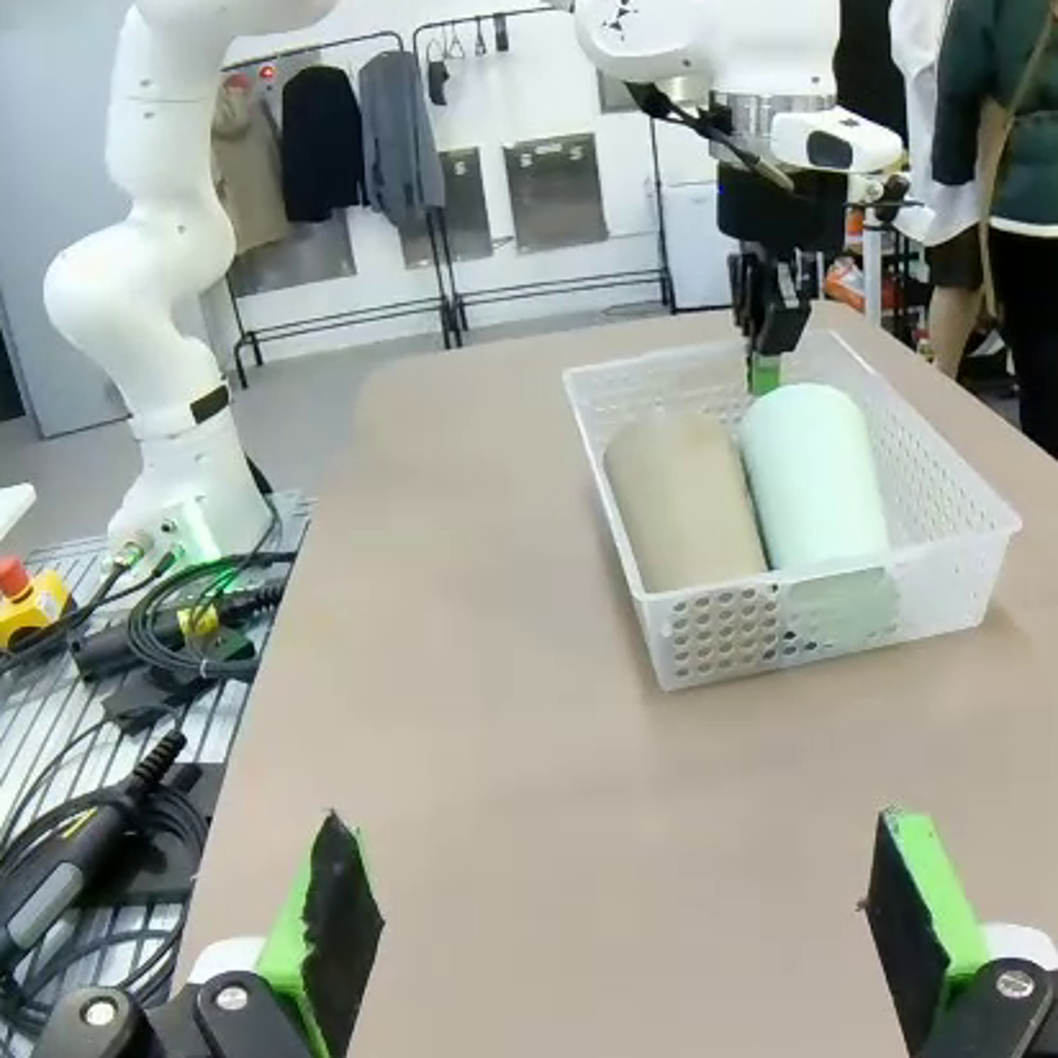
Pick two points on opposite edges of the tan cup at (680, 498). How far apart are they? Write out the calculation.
Actual span: about 7.5 cm
Edges: (620, 514), (745, 483)
Apparent span = sqrt((745 - 620)^2 + (514 - 483)^2) = 129 px
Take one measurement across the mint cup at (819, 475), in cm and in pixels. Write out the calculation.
Actual span: about 7.5 cm
Edges: (750, 491), (873, 464)
Apparent span = sqrt((873 - 750)^2 + (491 - 464)^2) = 126 px
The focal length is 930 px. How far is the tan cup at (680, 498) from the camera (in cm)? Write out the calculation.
Distance from the camera = focal length * actual span / apparent span = 930 * 7.5 / 129 = 54.1 cm
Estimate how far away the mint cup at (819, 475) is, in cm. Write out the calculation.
Distance from the camera = focal length * actual span / apparent span = 930 * 7.5 / 126 = 55.4 cm
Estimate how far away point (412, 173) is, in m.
3.533
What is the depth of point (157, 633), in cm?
81.0
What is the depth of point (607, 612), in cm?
57.2
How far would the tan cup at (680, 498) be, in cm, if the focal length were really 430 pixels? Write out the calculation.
Distance from the camera = focal length * actual span / apparent span = 430 * 7.5 / 129 = 25.0 cm
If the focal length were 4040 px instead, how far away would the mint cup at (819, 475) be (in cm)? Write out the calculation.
Distance from the camera = focal length * actual span / apparent span = 4040 * 7.5 / 126 = 240.5 cm
